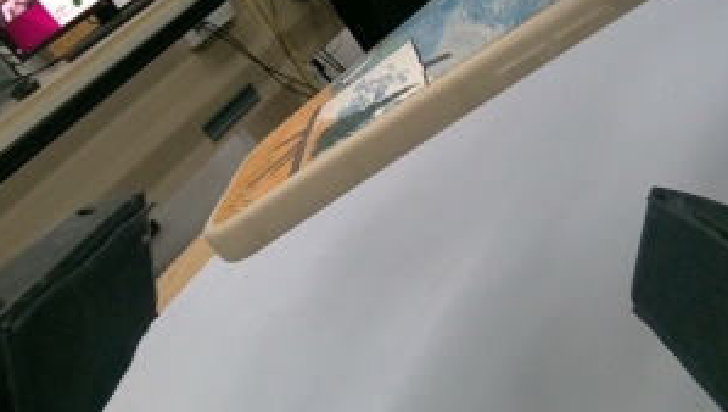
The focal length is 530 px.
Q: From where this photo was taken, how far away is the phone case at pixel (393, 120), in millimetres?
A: 128
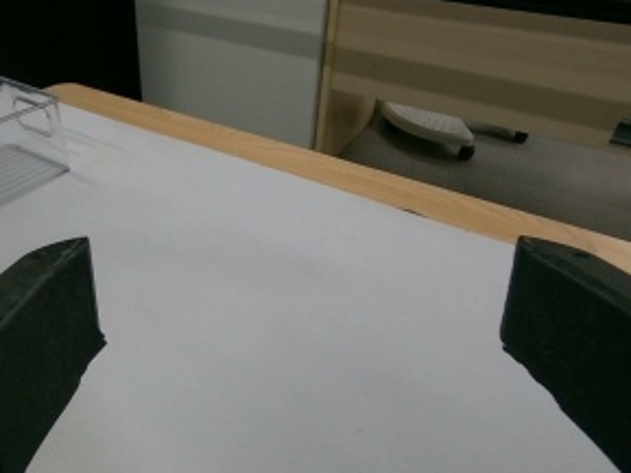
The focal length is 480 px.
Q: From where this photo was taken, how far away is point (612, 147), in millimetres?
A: 1300
